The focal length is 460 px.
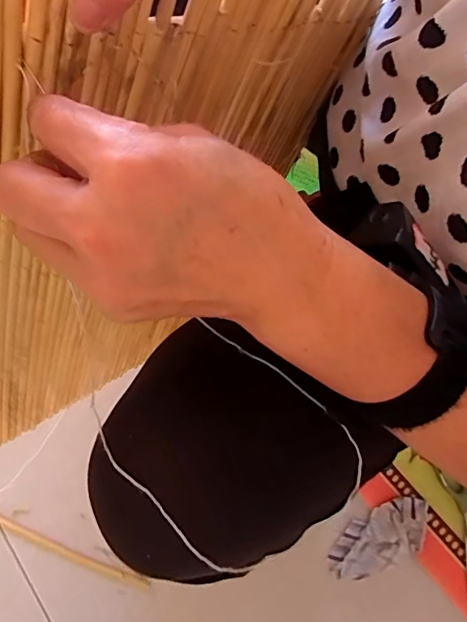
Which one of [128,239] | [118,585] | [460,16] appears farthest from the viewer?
[118,585]

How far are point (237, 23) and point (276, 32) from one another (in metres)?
0.04

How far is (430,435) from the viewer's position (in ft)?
0.69

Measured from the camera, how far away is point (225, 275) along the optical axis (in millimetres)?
169

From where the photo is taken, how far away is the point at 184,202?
14.6 centimetres

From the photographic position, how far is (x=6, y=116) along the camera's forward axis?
7.55 inches

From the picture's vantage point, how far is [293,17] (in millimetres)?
275

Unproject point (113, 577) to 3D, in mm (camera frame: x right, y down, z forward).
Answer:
(-158, 342, 619)

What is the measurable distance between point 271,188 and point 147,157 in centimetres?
4.8

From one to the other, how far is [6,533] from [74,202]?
24.13 inches

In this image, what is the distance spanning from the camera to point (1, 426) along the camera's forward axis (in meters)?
0.46

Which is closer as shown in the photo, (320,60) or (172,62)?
(172,62)

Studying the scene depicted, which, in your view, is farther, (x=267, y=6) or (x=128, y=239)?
(x=267, y=6)

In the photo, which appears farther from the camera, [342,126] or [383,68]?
[342,126]

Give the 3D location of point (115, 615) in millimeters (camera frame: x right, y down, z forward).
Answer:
(-152, 381, 607)

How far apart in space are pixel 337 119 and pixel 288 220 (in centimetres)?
24.5

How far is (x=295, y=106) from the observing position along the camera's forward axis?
382 mm

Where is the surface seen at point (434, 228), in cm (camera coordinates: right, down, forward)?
(11.7, -5.0, 27.3)

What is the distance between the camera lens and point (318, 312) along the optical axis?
17.8 cm

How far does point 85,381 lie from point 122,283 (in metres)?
0.39

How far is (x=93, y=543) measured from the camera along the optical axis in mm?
626

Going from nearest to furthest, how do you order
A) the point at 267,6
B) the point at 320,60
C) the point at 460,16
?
the point at 460,16, the point at 267,6, the point at 320,60

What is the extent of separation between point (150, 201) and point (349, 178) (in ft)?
0.85
